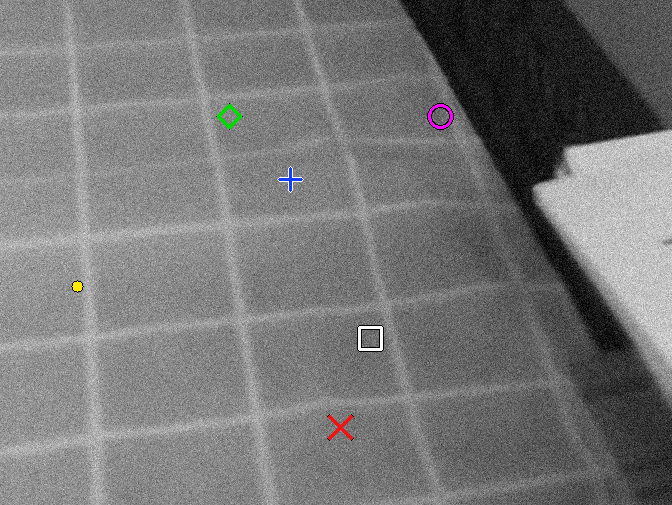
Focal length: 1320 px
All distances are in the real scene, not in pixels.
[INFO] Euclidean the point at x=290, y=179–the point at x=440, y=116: 3.1 inches
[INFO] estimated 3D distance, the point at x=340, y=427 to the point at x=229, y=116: 6.6 inches
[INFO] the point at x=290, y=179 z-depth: 20.0 inches
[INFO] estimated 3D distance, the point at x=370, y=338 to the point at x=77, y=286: 4.1 inches
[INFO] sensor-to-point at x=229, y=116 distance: 21.4 inches
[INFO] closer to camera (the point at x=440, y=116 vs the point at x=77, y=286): the point at x=77, y=286
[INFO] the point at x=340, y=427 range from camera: 16.8 inches
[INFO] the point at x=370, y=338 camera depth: 17.9 inches
